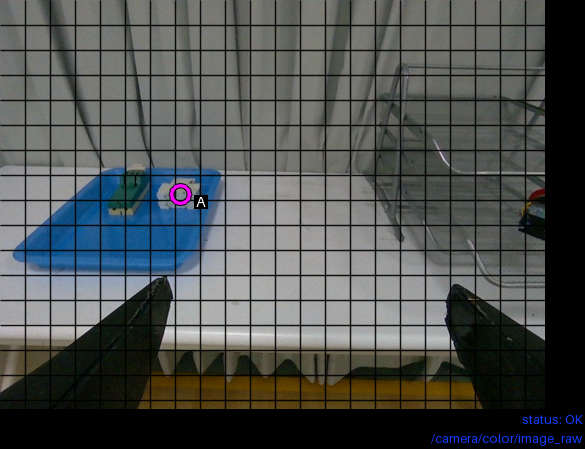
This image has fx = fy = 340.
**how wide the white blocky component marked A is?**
3.3 inches.

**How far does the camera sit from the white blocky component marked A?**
25.1 inches.

